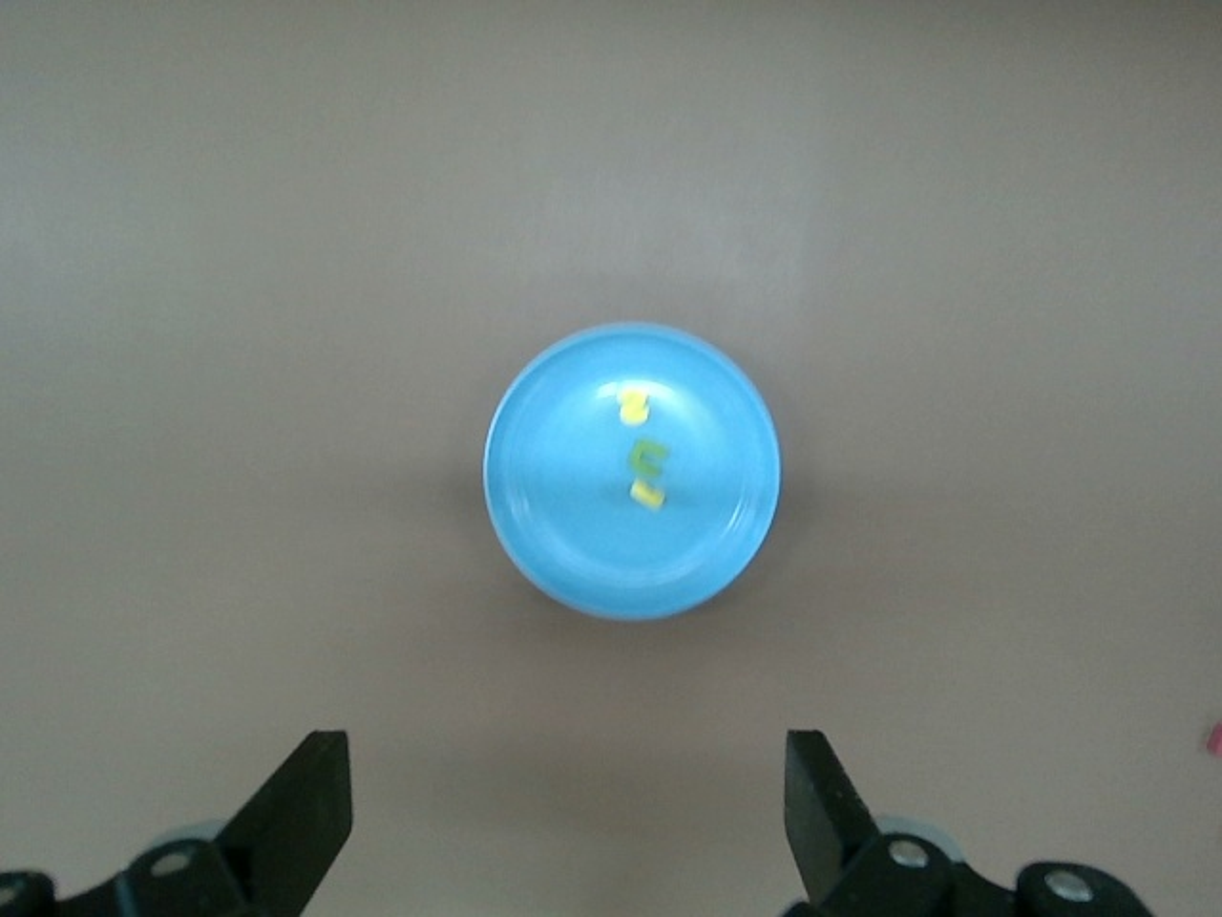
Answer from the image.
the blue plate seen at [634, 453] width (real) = 7.8 in
